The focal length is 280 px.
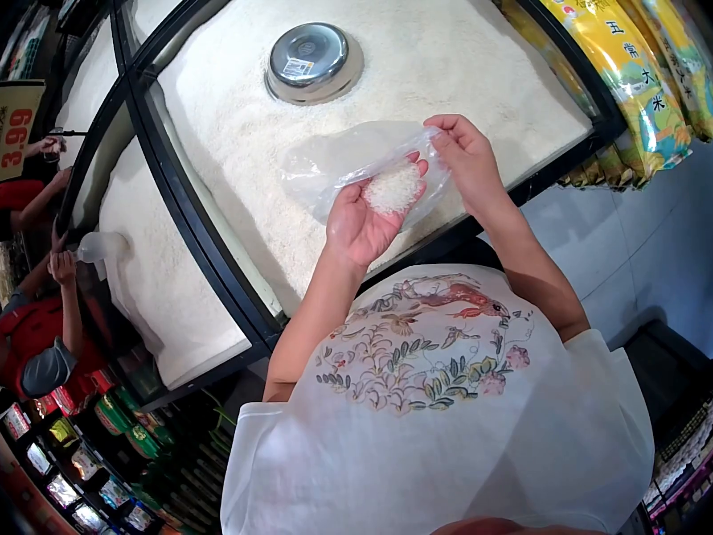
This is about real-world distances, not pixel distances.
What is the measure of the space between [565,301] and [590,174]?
0.476 meters

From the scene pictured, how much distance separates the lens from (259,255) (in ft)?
1.742

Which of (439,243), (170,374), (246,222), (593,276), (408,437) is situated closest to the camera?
(408,437)

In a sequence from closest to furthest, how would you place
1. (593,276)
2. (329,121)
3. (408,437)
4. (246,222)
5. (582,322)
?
(408,437) → (582,322) → (329,121) → (246,222) → (593,276)

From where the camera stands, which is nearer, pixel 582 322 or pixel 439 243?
pixel 582 322

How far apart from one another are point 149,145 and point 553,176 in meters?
0.743

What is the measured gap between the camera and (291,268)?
1.729 feet

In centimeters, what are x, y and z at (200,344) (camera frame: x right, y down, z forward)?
(-49.5, 24.6, 74.7)

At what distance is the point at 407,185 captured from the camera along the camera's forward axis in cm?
29.5

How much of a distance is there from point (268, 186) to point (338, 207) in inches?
10.92

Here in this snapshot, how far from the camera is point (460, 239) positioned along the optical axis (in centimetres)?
38.8

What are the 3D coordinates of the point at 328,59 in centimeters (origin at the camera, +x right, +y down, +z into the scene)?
(-4.9, -36.1, 37.6)

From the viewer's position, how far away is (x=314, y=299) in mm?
318

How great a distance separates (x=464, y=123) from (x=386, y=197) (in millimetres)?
122

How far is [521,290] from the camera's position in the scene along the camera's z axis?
0.895 ft

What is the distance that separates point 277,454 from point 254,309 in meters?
0.328

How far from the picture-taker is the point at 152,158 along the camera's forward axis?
41.0 cm

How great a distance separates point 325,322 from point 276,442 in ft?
0.531

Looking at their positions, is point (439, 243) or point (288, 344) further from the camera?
point (439, 243)

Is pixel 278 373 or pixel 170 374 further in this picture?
pixel 170 374

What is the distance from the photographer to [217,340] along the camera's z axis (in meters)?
0.729

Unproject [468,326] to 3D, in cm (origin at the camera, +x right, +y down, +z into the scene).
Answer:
(8.8, 4.7, 20.1)

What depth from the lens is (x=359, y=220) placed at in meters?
0.294
